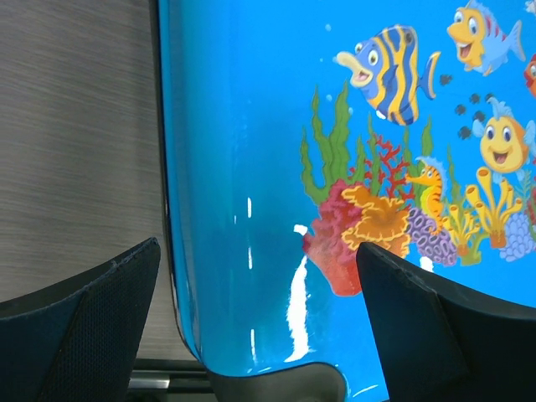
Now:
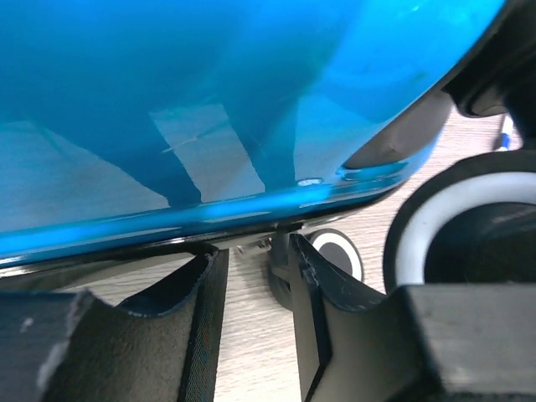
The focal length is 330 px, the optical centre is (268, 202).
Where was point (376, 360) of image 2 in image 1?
on the gripper
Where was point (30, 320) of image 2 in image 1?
on the gripper
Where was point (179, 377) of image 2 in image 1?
on the gripper
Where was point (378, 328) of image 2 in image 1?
on the gripper
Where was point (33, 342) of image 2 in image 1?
on the gripper
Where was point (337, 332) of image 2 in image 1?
on the gripper
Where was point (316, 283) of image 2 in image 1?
on the gripper
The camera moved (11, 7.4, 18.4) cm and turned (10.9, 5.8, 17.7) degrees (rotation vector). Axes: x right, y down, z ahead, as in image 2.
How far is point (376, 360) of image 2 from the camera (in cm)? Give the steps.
In image 1: it moves with the camera, so can't triangulate
Depth: about 4.7 cm
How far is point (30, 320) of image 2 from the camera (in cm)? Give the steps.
In image 1: it moves with the camera, so can't triangulate
Depth: about 3.2 cm
